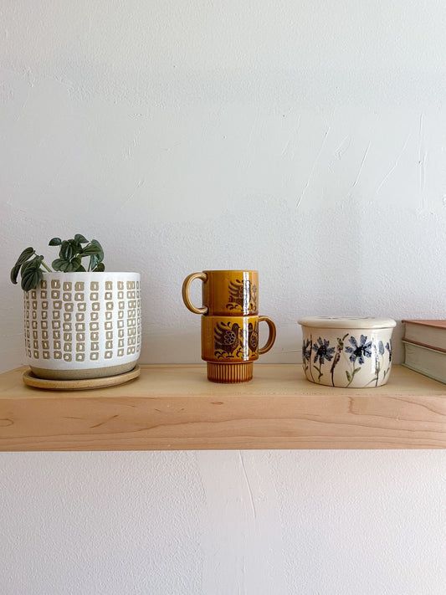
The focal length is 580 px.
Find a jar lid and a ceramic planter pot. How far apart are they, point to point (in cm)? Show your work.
Jar lid: at (347, 322), depth: about 77.0 cm
Ceramic planter pot: at (83, 325), depth: about 75.9 cm
Offset across the image: about 34.9 cm
Depth offset = 77.0 - 75.9 = 1.1 cm
Straight-line distance = sqrt(offset across the image^2 + depth offset^2) = sqrt(34.9^2 + 1.1^2) = 34.9 cm
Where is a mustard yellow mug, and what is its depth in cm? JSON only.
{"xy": [224, 292], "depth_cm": 79.9}
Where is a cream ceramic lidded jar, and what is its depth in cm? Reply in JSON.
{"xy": [346, 351], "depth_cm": 77.0}
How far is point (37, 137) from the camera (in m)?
0.928
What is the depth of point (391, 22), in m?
0.935
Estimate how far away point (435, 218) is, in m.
0.939
